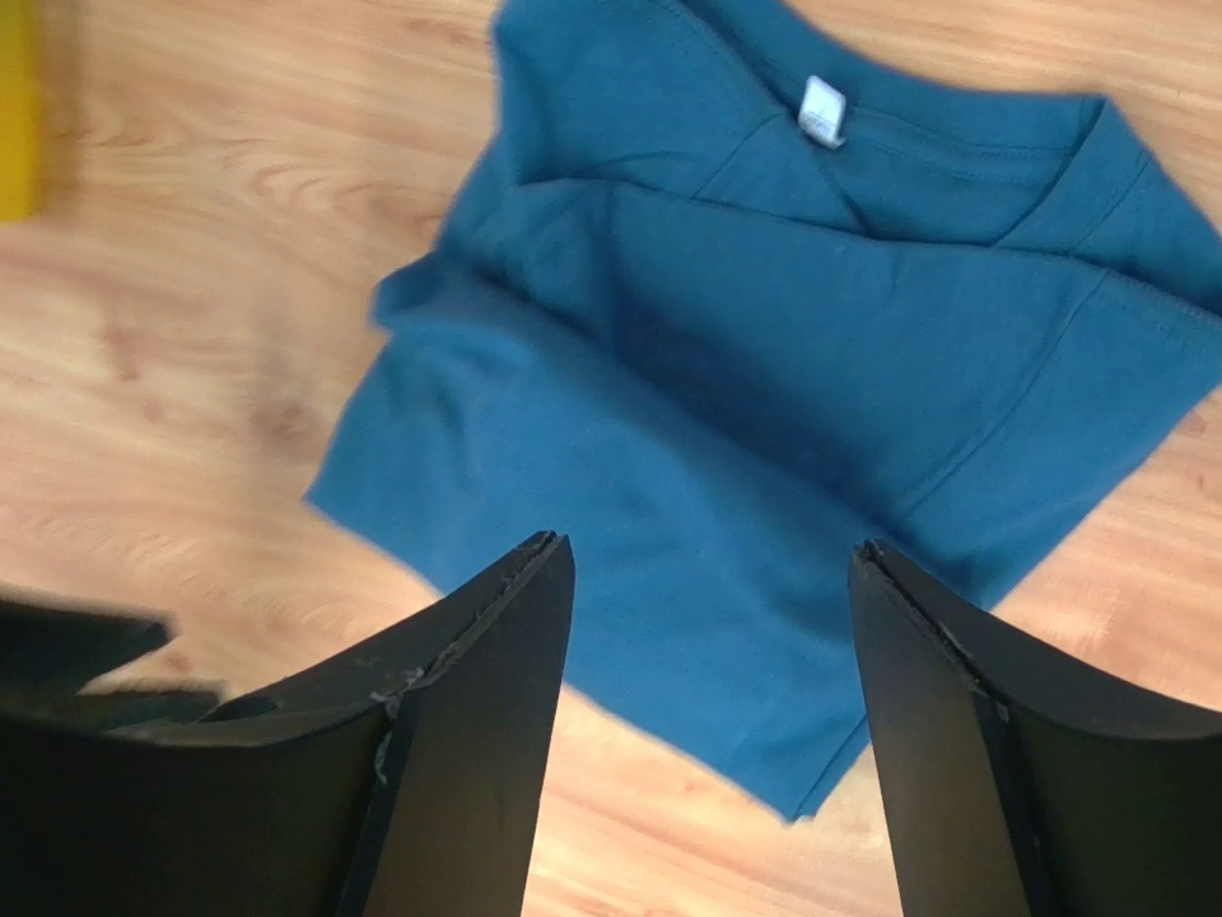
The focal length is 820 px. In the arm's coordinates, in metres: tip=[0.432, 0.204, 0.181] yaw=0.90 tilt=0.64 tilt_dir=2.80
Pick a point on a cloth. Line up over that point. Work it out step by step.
Cloth: pixel (766, 348)
Spot straight below the gripper: (814, 388)
Offset right in the image ~ -0.018 m
Offset up in the image ~ 0.014 m
Image right, in the arm's axes = (cos(yaw), sin(yaw)) = (cos(0.90), sin(0.90)) = (0.622, 0.783)
Image up, in the arm's axes = (-sin(yaw), cos(yaw)) = (-0.783, 0.622)
Move = offset right * image right + offset up * image up = -0.018 * (0.622, 0.783) + 0.014 * (-0.783, 0.622) = (-0.022, -0.005) m
Target = tip + move = (0.432, 0.204) + (-0.022, -0.005) = (0.410, 0.199) m
Length of the move = sqrt((-0.022)**2 + (-0.005)**2) = 0.023 m
Lined up already (within 0.02 m)? 0.023 >= 0.02, so no
